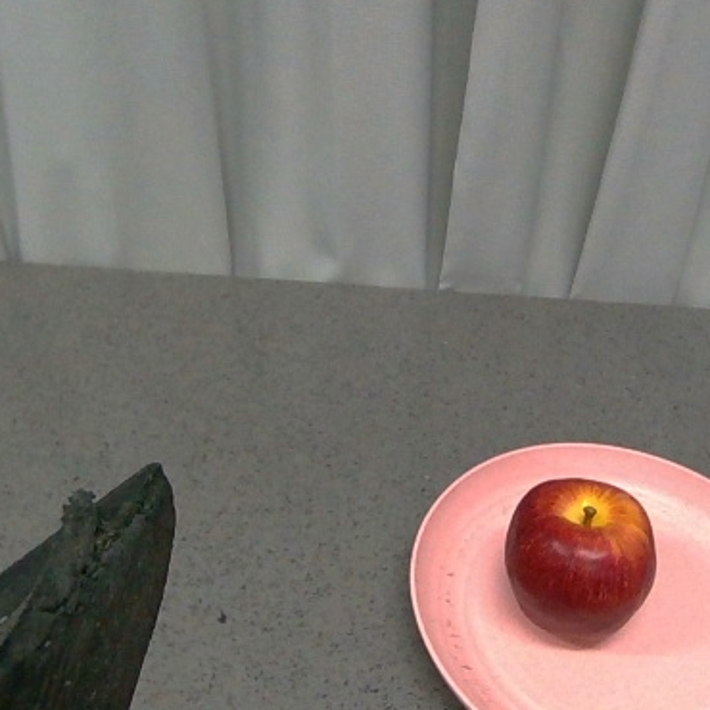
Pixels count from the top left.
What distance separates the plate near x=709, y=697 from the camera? roughly 386 millimetres
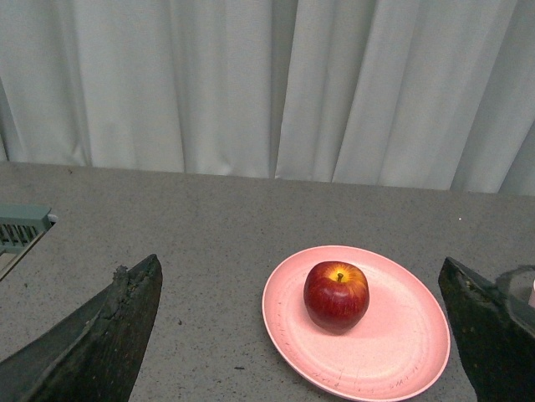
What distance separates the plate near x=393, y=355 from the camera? roughly 385 millimetres
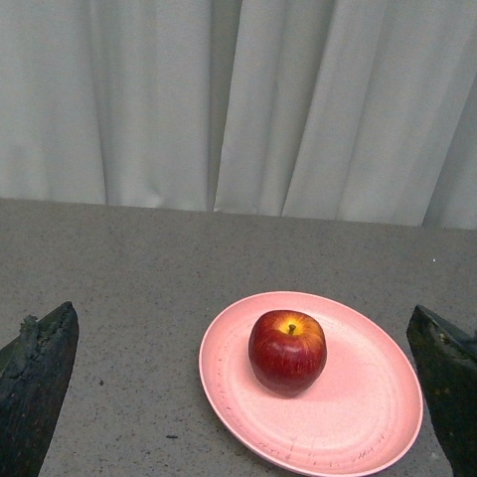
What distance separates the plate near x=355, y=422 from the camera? roughly 384 millimetres
